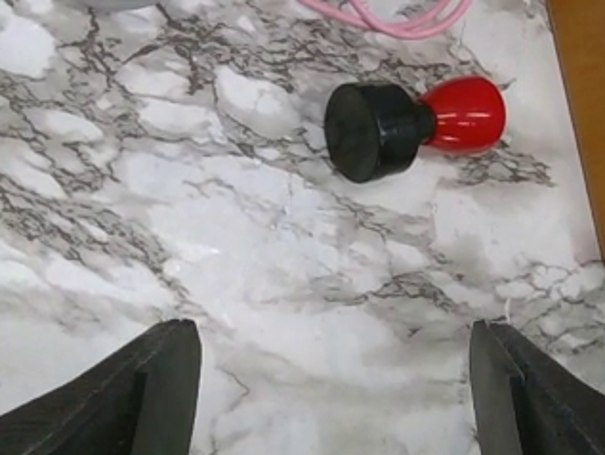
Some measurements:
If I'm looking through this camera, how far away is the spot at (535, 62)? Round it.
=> 0.38 metres.
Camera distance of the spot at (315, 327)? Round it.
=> 0.32 metres.
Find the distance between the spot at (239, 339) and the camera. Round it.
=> 0.31 metres.
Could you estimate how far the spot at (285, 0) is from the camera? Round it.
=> 0.32 metres.
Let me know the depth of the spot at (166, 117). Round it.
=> 0.30 metres.
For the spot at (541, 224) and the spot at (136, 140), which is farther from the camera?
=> The spot at (541, 224).
